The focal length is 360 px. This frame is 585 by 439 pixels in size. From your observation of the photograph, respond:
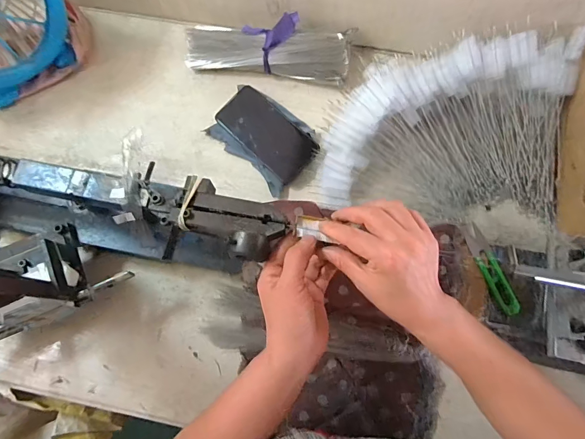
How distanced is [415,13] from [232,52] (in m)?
0.281

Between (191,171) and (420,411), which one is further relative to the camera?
(191,171)

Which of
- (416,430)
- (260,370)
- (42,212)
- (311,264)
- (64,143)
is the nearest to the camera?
(260,370)

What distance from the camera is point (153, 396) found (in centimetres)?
47.3

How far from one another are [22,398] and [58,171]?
347mm

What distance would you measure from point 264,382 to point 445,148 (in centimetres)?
40.4

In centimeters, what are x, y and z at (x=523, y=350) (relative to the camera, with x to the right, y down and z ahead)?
(29.8, 16.9, 47.0)

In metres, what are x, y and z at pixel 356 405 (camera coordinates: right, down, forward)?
(0.079, 0.231, 0.452)

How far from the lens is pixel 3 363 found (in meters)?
0.497

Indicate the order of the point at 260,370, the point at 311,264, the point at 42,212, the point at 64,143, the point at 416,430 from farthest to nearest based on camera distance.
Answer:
the point at 64,143
the point at 42,212
the point at 416,430
the point at 311,264
the point at 260,370

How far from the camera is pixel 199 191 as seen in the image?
0.374 metres

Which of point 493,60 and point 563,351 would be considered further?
point 493,60

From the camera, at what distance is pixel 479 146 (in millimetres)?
530

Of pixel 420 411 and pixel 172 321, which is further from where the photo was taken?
pixel 172 321

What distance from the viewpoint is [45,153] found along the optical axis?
0.577 m

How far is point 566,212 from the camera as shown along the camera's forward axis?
48.9 centimetres

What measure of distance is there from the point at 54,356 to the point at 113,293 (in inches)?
4.36

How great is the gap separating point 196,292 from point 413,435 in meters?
0.328

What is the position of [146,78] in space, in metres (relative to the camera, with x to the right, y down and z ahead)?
(-0.246, -0.238, 0.615)

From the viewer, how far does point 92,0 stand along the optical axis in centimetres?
63.3

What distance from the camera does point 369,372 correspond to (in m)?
0.462

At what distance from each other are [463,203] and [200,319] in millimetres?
408

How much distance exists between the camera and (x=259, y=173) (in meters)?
0.549
